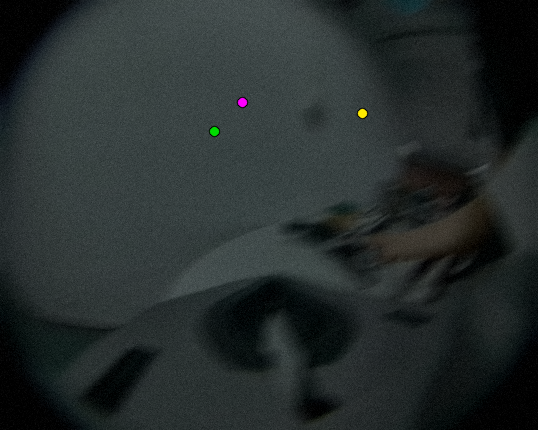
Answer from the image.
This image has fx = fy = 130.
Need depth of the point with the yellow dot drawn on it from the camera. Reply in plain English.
Estimated at 61 cm.
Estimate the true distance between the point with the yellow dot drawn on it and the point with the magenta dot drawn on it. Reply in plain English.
83 cm
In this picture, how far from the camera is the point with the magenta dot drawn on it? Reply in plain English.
Close to 36 cm.
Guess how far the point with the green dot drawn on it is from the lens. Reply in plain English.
Around 36 cm.
